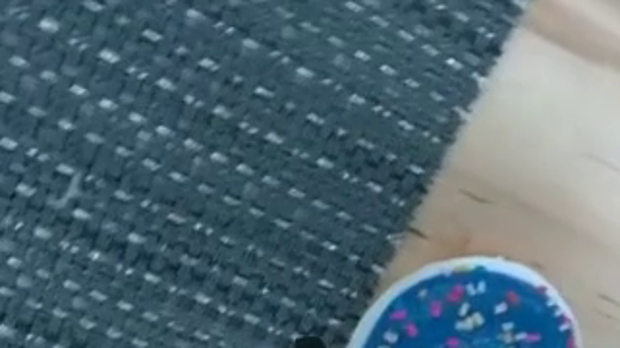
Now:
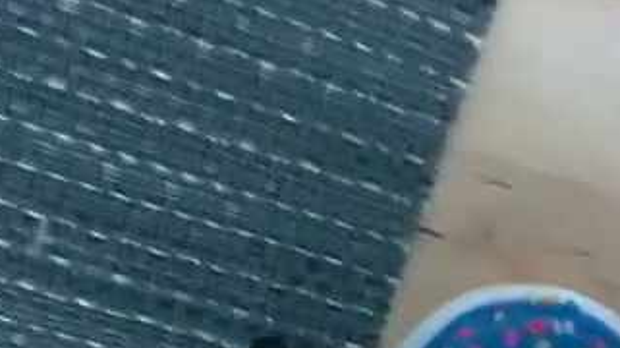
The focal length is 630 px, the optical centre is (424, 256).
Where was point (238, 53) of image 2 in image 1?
[279, 56]
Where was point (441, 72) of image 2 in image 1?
[448, 100]
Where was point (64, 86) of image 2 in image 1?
[116, 58]
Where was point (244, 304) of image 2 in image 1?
[245, 274]
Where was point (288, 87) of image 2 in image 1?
[318, 93]
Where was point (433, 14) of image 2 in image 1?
[450, 52]
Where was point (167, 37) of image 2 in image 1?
[219, 32]
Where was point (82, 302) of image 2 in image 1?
[94, 255]
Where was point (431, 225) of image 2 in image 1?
[419, 227]
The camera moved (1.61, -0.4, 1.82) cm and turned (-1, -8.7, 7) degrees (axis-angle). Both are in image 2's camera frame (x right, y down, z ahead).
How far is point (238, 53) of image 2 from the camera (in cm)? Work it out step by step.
In image 1: (279, 56)
Lens distortion: small
Corrected for the turn = (279, 56) rotated by (1, 8.7, -7) degrees = (353, 62)
Shift in x = 353 − 238 = 115 px
Pixels from centre = 353 − 424 = -71 px
Depth = (focal length × move right − pixels from centre × move ahead) ÷ shift = (630 × 1.61 − (-71) × 1.82) ÷ 115 = (1014.3 − (-129.22)) ÷ 115 = 1143.52 ÷ 115 = 9.9 cm
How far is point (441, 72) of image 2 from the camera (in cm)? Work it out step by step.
In image 1: (448, 100)
Lens distortion: small
Corrected for the turn = (448, 100) rotated by (1, 8.7, -7) degrees = (525, 78)
Shift in x = 525 − 441 = 84 px
Pixels from centre = 525 − 424 = 101 px
Depth = (focal length × move right − pixels from centre × move ahead) ÷ shift = (630 × 1.61 − 101 × 1.82) ÷ 84 = (1014.3 − 183.82) ÷ 84 = 830.48 ÷ 84 = 9.9 cm
